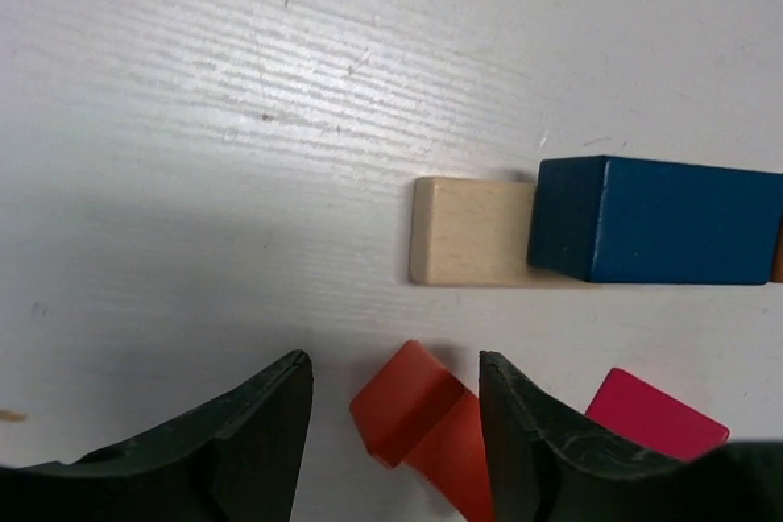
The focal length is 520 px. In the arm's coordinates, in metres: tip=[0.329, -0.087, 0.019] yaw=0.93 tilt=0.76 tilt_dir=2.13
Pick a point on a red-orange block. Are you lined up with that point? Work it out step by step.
Red-orange block: pixel (417, 417)
Going straight down, the gripper lands at: (391, 360)
Error right in the picture ≈ 0.003 m
Error up in the picture ≈ -0.012 m
Picture right, in the arm's axes = (cos(yaw), sin(yaw)) = (cos(0.93), sin(0.93)) = (0.598, 0.802)
Picture up, in the arm's axes = (-sin(yaw), cos(yaw)) = (-0.802, 0.598)
Move = error right × picture right + error up × picture up = 0.003 × (0.598, 0.802) + (-0.012) × (-0.802, 0.598) = (0.011, -0.005) m
New position = tip + move = (0.329, -0.087) + (0.011, -0.005) = (0.340, -0.092) m
Distance to move = √(0.011² + (-0.005)²) = 0.012 m
Lined up (within 0.02 m)? 0.012 < 0.02, so yes
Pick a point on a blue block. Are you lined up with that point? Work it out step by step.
Blue block: pixel (634, 220)
Going straight down, the gripper lands at: (391, 360)
Error right in the picture ≈ 0.048 m
Error up in the picture ≈ 0.042 m
Picture right, in the arm's axes = (cos(yaw), sin(yaw)) = (cos(0.93), sin(0.93)) = (0.598, 0.802)
Picture up, in the arm's axes = (-sin(yaw), cos(yaw)) = (-0.802, 0.598)
Move = error right × picture right + error up × picture up = 0.048 × (0.598, 0.802) + 0.042 × (-0.802, 0.598) = (-0.005, 0.064) m
New position = tip + move = (0.329, -0.087) + (-0.005, 0.064) = (0.324, -0.023) m
Distance to move = √((-0.005)² + 0.064²) = 0.064 m
Lined up (within 0.02 m)? 0.064 ≥ 0.02, so no
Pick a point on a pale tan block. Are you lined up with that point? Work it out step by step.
Pale tan block: pixel (469, 236)
Going straight down, the gripper lands at: (391, 360)
Error right in the picture ≈ 0.020 m
Error up in the picture ≈ 0.036 m
Picture right, in the arm's axes = (cos(yaw), sin(yaw)) = (cos(0.93), sin(0.93)) = (0.598, 0.802)
Picture up, in the arm's axes = (-sin(yaw), cos(yaw)) = (-0.802, 0.598)
Move = error right × picture right + error up × picture up = 0.020 × (0.598, 0.802) + 0.036 × (-0.802, 0.598) = (-0.017, 0.038) m
New position = tip + move = (0.329, -0.087) + (-0.017, 0.038) = (0.312, -0.049) m
Distance to move = √((-0.017)² + 0.038²) = 0.042 m
Lined up (within 0.02 m)? 0.042 ≥ 0.02, so no
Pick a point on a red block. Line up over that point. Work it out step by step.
Red block: pixel (630, 407)
Going straight down, the gripper lands at: (391, 360)
Error right in the picture ≈ 0.087 m
Error up in the picture ≈ -0.024 m
Picture right, in the arm's axes = (cos(yaw), sin(yaw)) = (cos(0.93), sin(0.93)) = (0.598, 0.802)
Picture up, in the arm's axes = (-sin(yaw), cos(yaw)) = (-0.802, 0.598)
Move = error right × picture right + error up × picture up = 0.087 × (0.598, 0.802) + (-0.024) × (-0.802, 0.598) = (0.071, 0.055) m
New position = tip + move = (0.329, -0.087) + (0.071, 0.055) = (0.400, -0.032) m
Distance to move = √(0.071² + 0.055²) = 0.090 m
Lined up before the move (within 0.02 m)? 0.090 ≥ 0.02, so no
